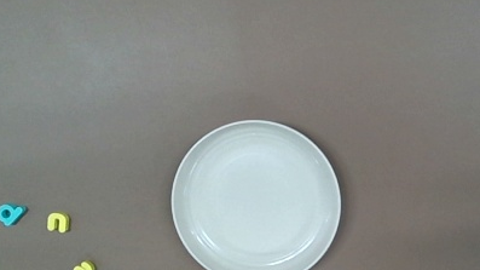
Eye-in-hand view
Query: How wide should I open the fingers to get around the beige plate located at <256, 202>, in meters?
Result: Approximately 0.200 meters.
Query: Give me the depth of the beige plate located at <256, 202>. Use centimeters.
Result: Looks like 56.8 centimeters.
